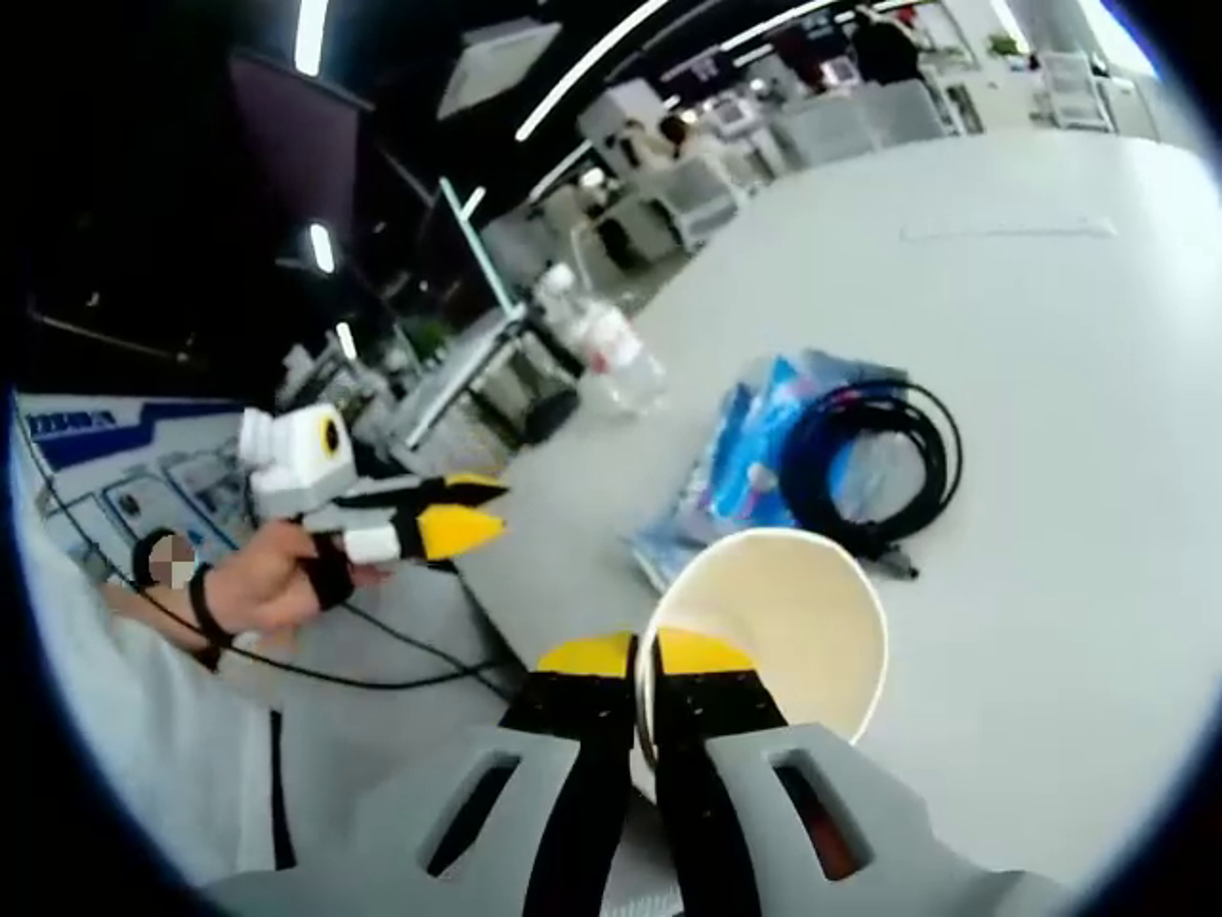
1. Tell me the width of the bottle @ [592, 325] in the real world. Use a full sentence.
The true width of the bottle @ [592, 325] is 58mm.
